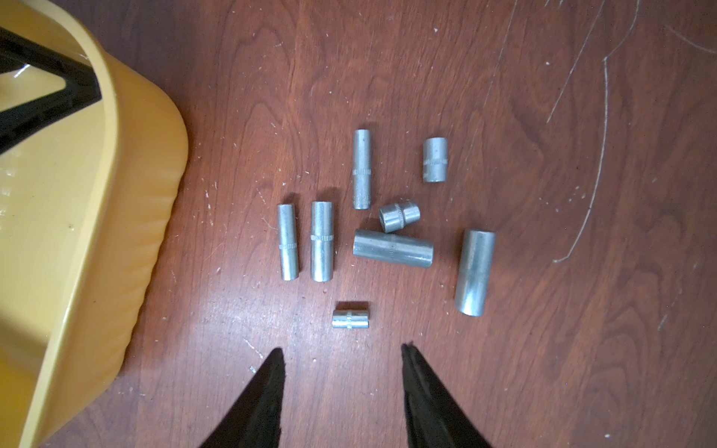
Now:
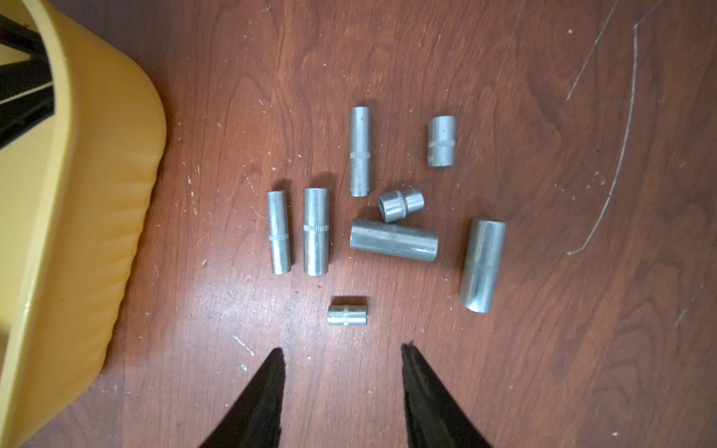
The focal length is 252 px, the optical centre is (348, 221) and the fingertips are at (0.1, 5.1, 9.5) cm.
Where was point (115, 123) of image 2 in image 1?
[148, 147]
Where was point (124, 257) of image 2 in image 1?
[146, 264]
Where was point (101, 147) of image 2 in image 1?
[136, 168]
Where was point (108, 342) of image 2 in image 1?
[126, 345]
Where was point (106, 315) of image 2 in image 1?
[127, 319]
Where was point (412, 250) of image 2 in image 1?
[410, 258]
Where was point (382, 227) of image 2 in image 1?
[382, 237]
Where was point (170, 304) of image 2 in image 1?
[185, 309]
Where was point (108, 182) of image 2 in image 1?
[138, 197]
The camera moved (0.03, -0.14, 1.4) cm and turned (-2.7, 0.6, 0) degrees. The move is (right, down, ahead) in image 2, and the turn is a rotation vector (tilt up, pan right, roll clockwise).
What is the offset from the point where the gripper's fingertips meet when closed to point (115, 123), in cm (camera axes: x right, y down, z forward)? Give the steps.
Same point in image 1: (148, 147)
Lens distortion: small
With the camera's turn undone = (148, 147) rotated by (2.7, -0.6, 0) degrees = (141, 133)
Shift in x = 141 - 115 = 26 px
Pixels from centre = 141 - 348 = -207 px
Depth = (focal length * move right - pixels from centre * move ahead) / shift = (252 * 0.03 - (-207) * 1.4) / 26 = (7.56 - (-289.8)) / 26 = 297.36 / 26 = 11.4 cm
Right of the camera: about -10.6 cm
Down from the camera: about -4.2 cm
Offset = (right, down, depth) - fingertips = (-10.6, -4.2, 11.4) - (0.1, 5.1, 9.5) = (-10.7, -9.3, 1.9) cm
Between the fingers? no
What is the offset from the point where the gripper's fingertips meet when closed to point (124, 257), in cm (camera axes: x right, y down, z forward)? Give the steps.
Same point in image 1: (146, 264)
Lens distortion: small
With the camera's turn undone = (146, 264) rotated by (2.7, -0.6, 0) degrees = (143, 252)
Shift in x = 143 - 124 = 19 px
Pixels from centre = 143 - 348 = -205 px
Depth = (focal length * move right - pixels from centre * move ahead) / shift = (252 * 0.03 - (-205) * 1.4) / 19 = (7.56 - (-287)) / 19 = 294.56 / 19 = 15.5 cm
Right of the camera = (x - centre x) * depth / focal length = (124 - 348) * 15.5 / 252 = -13.8 cm
Down from the camera = (y - centre y) * depth / focal length = (257 - 221) * 15.5 / 252 = 2.2 cm
Offset = (right, down, depth) - fingertips = (-13.8, 2.2, 15.5) - (0.1, 5.1, 9.5) = (-13.9, -2.9, 6.0) cm
Between the fingers? no
